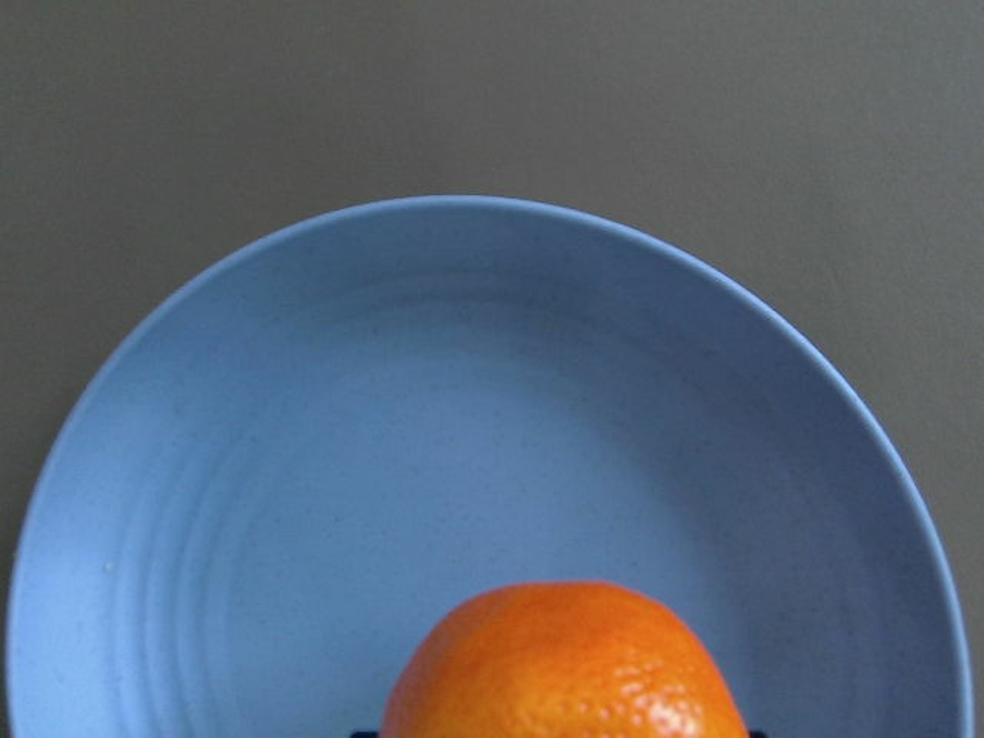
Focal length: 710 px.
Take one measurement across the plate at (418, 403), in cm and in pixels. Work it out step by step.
True size ≈ 20.7 cm
Edges: (45, 467), (903, 467)
Apparent size = 903 - 45 = 858 px
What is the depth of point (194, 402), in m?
0.187
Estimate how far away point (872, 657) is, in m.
0.169
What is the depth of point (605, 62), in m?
0.191
